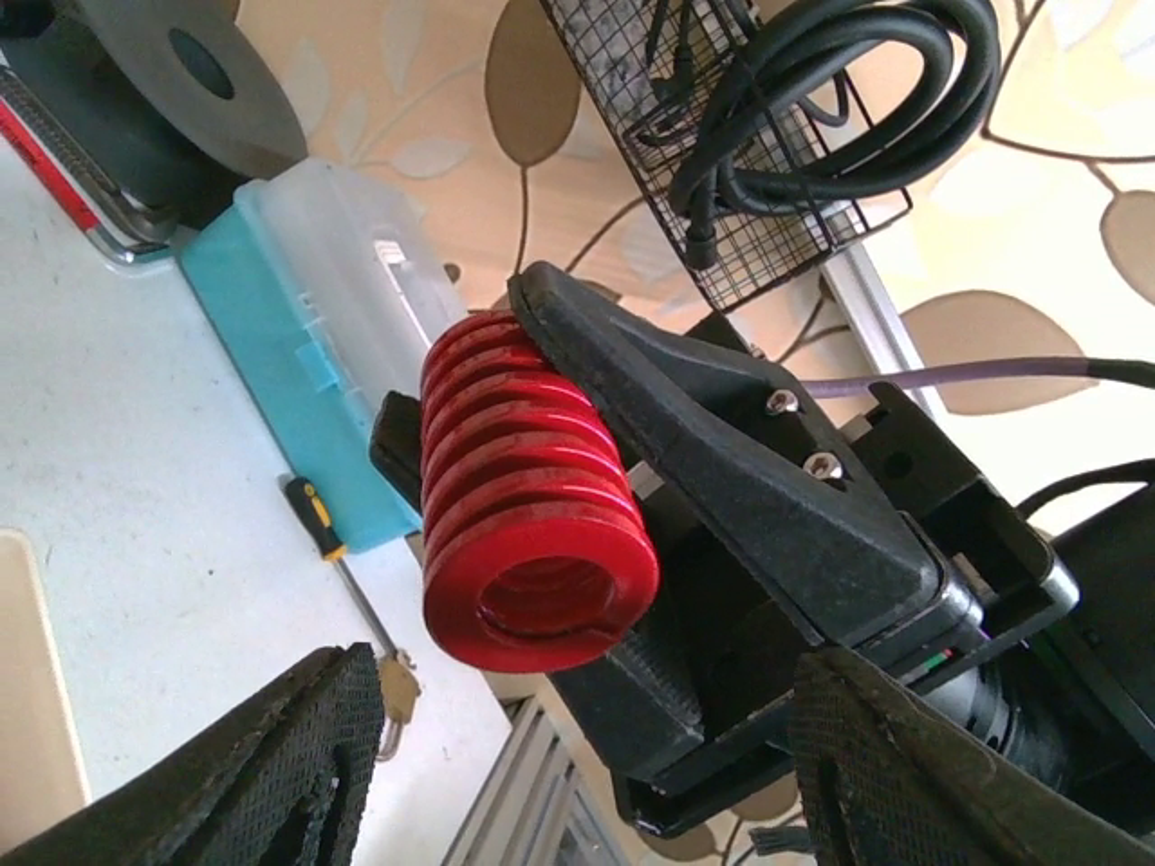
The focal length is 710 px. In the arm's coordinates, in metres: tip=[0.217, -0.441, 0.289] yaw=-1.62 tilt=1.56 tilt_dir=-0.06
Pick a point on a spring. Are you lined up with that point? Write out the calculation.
Spring: pixel (526, 524)
Where the gripper would land if lowered vertically: (594, 689)
Offset right in the image ≈ -0.028 m
Offset up in the image ≈ -0.001 m
Image right, in the arm's axes = (cos(yaw), sin(yaw)) = (cos(-1.62), sin(-1.62)) = (-0.049, -0.999)
Image up, in the arm's axes = (-sin(yaw), cos(yaw)) = (0.999, -0.049)
Move = offset right × image right + offset up × image up = -0.028 × (-0.049, -0.999) + (-0.001) × (0.999, -0.049) = (0.000, 0.028) m
New position = tip + move = (0.217, -0.441) + (0.000, 0.028) = (0.217, -0.413) m
Distance to move = √(0.000² + 0.028²) = 0.028 m
Lined up (within 0.02 m)? 0.028 ≥ 0.02, so no
